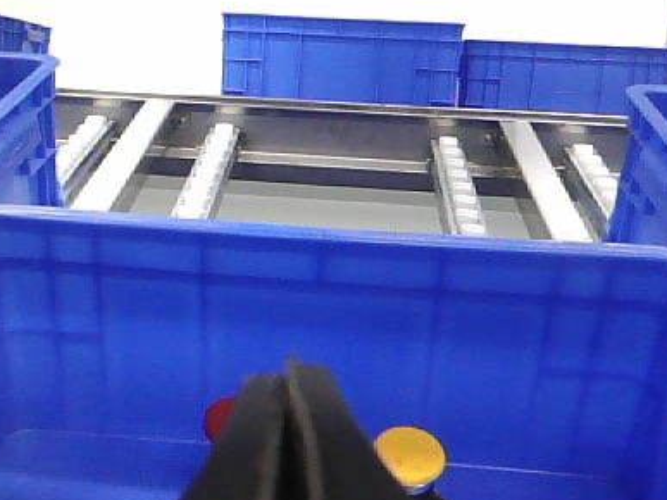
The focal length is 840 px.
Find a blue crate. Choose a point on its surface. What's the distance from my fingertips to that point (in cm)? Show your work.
Where the fingertips would meet: pixel (287, 434), depth ≈ 11.7 cm
Blue crate: pixel (278, 57), depth ≈ 139.1 cm
Ahead = object depth - fingertip depth = 139.1 - 11.7 = 127.4 cm
Right of the fingertips ≈ -0.8 cm
Down from the fingertips ≈ -27.4 cm
Straight-line distance = sqrt(ahead^2 + right^2 + down^2) = sqrt(127.4^2 + (-0.8)^2 + (-27.4)^2) = 130.3 cm
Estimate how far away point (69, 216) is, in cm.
48.6
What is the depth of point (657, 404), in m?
0.475
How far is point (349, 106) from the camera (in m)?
1.098
